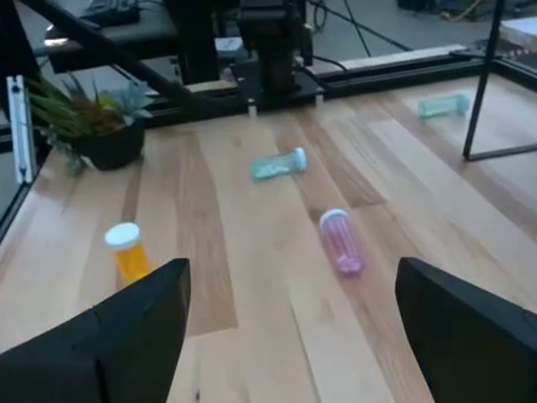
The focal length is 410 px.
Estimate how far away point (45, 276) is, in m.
0.373
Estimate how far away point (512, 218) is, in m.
0.374
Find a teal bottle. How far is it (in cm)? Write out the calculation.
Pixel: (279, 166)
Endpoints: (250, 170), (306, 158)
Span in the image = sqrt((306 - 250)^2 + (170 - 158)^2) = 57 px
Actual span ≈ 6.7 cm
Depth = focal length * actual span / span in the image = 410 * 6.7 / 57 = 48.2 cm
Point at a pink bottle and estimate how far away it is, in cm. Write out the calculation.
Pixel: (340, 242)
Endpoints: (330, 210), (350, 276)
Span in the image = sqrt((350 - 330)^2 + (276 - 210)^2) = 69 px
Actual span ≈ 6.3 cm
Depth = focal length * actual span / span in the image = 410 * 6.3 / 69 = 37.4 cm
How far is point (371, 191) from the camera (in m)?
0.431
